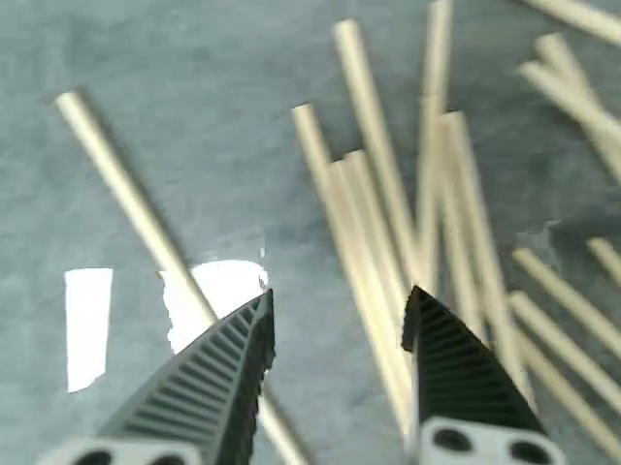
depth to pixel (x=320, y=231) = 0.16 m.
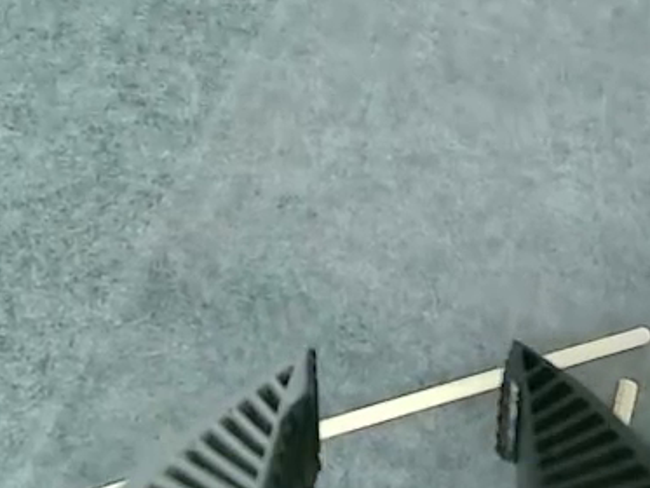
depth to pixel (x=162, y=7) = 0.31 m.
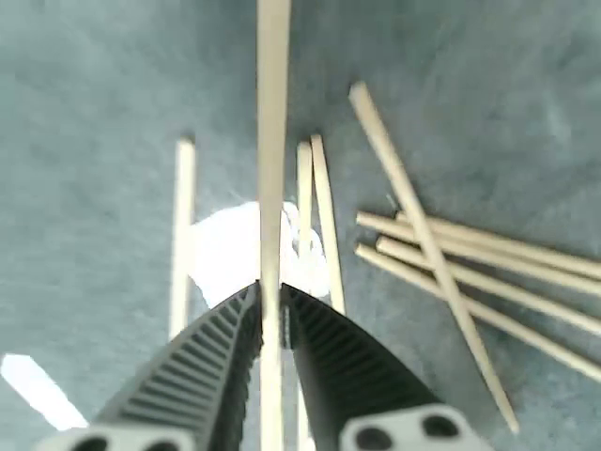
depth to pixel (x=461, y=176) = 0.18 m.
